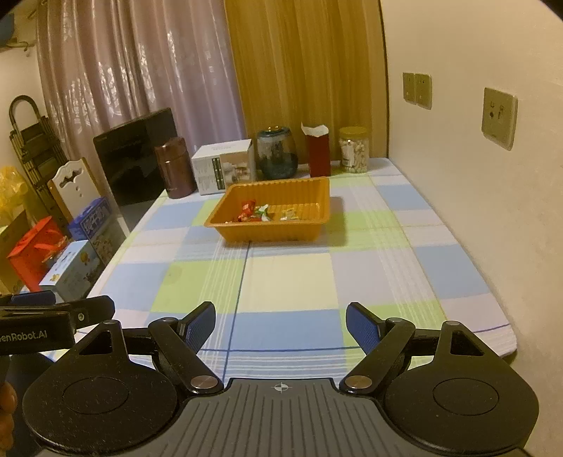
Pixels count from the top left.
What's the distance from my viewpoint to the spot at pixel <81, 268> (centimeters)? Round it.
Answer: It's 82 centimeters away.
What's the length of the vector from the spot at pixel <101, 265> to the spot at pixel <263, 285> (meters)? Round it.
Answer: It comes to 0.87 meters.
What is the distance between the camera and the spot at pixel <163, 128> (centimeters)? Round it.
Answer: It's about 105 centimeters away.
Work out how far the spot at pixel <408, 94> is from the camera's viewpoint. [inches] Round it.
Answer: Estimated at 24 inches.
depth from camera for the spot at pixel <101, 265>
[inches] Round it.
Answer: It's 37 inches away.
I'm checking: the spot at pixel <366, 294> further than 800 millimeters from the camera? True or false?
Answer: False.
